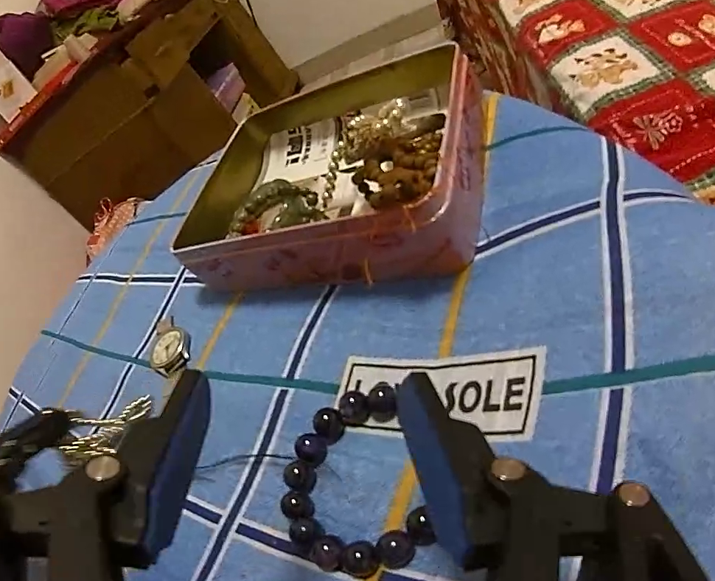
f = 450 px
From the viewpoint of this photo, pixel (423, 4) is 1.83 metres away.
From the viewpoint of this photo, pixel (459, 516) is 0.07 metres away.
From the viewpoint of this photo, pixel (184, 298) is 0.33 metres away.
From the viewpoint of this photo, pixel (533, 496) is 0.07 metres away.
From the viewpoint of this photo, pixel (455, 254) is 0.21 metres away.
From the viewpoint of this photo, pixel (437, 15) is 1.84 metres away.
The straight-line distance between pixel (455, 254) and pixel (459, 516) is 0.15 metres.
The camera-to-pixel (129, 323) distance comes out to 0.35 metres.
